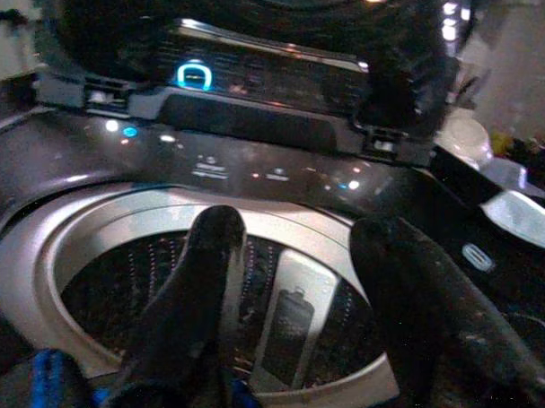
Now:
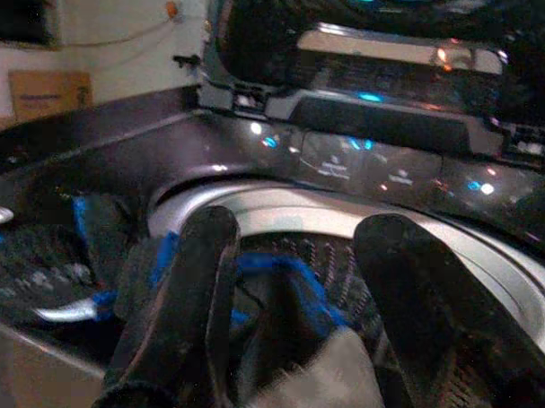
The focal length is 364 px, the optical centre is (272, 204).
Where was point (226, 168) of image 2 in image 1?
[87, 177]
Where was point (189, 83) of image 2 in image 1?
[21, 73]
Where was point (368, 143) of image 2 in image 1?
[243, 143]
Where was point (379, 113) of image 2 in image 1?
[252, 113]
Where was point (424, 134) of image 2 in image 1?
[296, 133]
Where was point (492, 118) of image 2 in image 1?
[355, 120]
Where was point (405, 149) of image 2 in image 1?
[278, 147]
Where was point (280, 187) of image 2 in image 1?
[152, 190]
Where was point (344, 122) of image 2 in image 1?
[217, 121]
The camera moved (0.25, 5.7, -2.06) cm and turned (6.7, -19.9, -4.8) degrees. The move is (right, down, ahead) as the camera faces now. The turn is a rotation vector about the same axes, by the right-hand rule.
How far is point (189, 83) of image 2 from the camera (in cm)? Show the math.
In image 1: (21, 73)
Lens distortion: small
With the camera's turn undone = (21, 73) rotated by (-6.7, 19.9, 4.8) degrees = (189, 122)
Disparity in y = 122 − 83 = 39 px
Pixels from centre = 122 − 204 = -82 px
Depth = (focal length × move down − pixels from centre × move ahead) / disparity = (364 × 5.7 − (-82) × (-2.06)) / 39 = (2074.8 − 168.92) / 39 = 1905.88 / 39 = 48.9 cm
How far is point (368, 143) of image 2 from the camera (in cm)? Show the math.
In image 1: (243, 143)
Lens distortion: small
With the camera's turn undone = (243, 143) rotated by (-6.7, 19.9, 4.8) degrees = (375, 188)
Disparity in y = 188 − 143 = 45 px
Pixels from centre = 188 − 204 = -16 px
Depth = (focal length × move down − pixels from centre × move ahead) / disparity = (364 × 5.7 − (-16) × (-2.06)) / 45 = (2074.8 − 32.96) / 45 = 2041.84 / 45 = 45.4 cm
